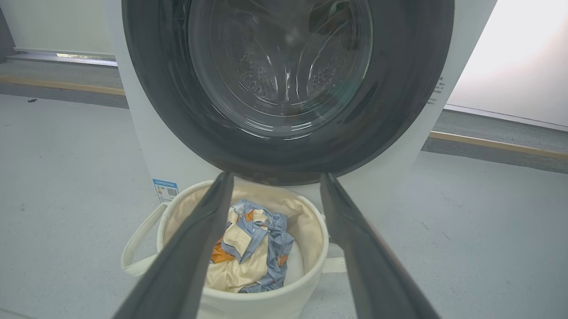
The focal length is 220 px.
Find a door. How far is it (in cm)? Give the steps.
Pixel: (400, 110)
Edges: (145, 92), (432, 92)
Size in the image = 432 − 145 = 287 px
Actual size ≈ 46.4 cm
Depth = focal length × actual size ÷ size in the image = 220 × 46.4 ÷ 287 = 35.6 cm
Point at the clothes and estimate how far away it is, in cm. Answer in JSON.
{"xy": [252, 248], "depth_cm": 37.5}
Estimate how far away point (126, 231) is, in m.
0.59
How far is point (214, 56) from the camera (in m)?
0.40
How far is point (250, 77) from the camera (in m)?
0.43
